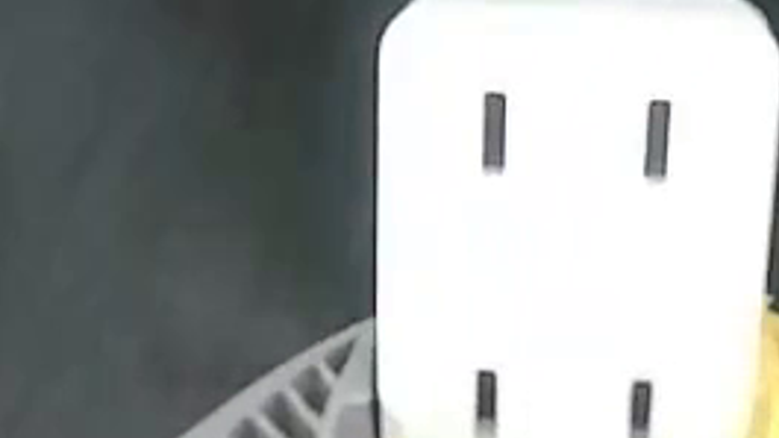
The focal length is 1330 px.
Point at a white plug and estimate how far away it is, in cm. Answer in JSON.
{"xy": [574, 133], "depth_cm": 10.2}
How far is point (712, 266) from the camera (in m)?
0.105
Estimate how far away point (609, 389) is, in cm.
10.9
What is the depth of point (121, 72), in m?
0.123
